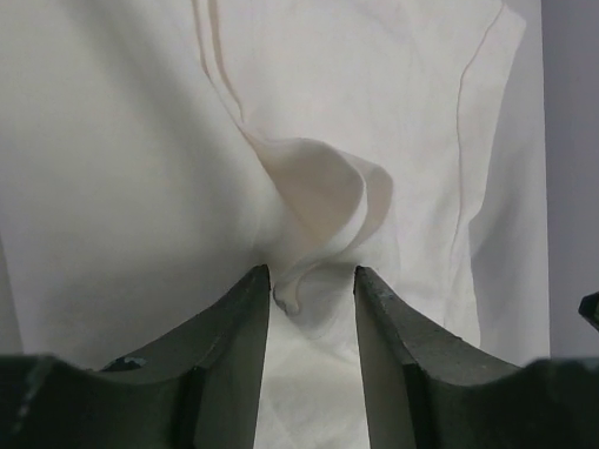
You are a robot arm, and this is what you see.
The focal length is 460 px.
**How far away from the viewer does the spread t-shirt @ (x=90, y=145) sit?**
4.0 in

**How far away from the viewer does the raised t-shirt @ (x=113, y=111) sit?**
4.1 in

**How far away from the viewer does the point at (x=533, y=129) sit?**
18.5 in

